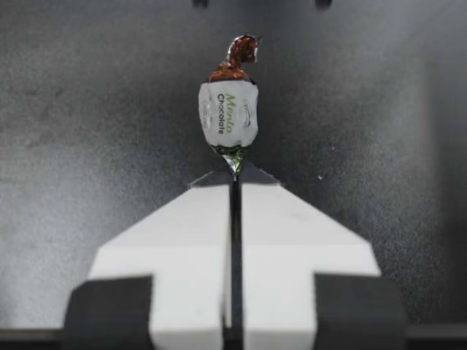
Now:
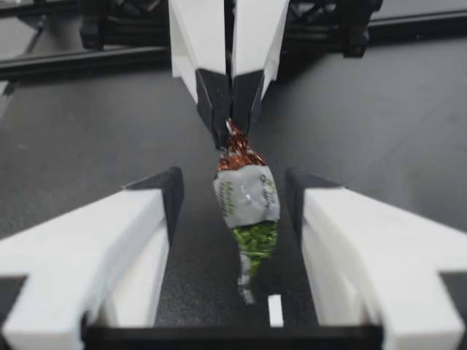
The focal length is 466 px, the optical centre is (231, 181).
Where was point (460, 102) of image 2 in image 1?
out of view
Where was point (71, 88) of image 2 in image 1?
out of view
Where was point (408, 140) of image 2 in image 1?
[431, 25]
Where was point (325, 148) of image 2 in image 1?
[340, 26]
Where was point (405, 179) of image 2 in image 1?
[421, 70]
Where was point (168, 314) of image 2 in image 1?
[165, 196]
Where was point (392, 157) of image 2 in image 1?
[410, 43]
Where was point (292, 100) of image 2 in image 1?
out of view
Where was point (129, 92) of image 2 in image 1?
out of view
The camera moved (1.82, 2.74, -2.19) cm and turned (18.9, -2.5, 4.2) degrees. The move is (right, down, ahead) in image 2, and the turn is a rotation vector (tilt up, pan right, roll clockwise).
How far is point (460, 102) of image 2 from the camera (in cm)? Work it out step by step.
Match in image 1: out of view, so can't triangulate
Depth by eye ≈ 48.4 cm
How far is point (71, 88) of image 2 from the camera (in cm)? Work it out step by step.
Match in image 1: out of view, so can't triangulate
Depth by eye ≈ 58.2 cm
